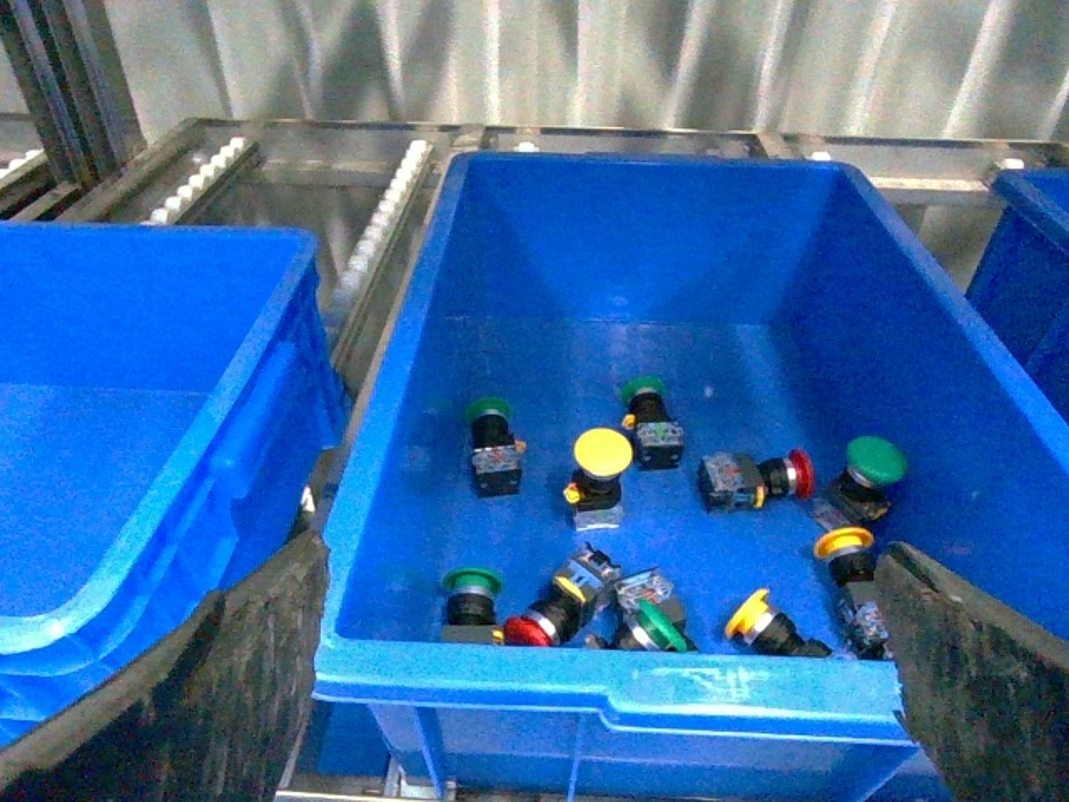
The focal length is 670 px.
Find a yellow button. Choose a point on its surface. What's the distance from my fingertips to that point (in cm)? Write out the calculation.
Where the fingertips would meet: pixel (591, 550), depth ≈ 10.2 cm
Yellow button: pixel (602, 451), depth ≈ 48.6 cm
Ahead = object depth - fingertip depth = 48.6 - 10.2 = 38.4 cm
Right of the fingertips ≈ 4.1 cm
Down from the fingertips ≈ 0.9 cm
Distance = √(ahead² + right² + down²) = √(38.4² + 4.1² + 0.9²) = 38.6 cm
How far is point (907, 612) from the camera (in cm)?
9.2
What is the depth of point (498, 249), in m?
0.670
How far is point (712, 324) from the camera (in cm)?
70.2
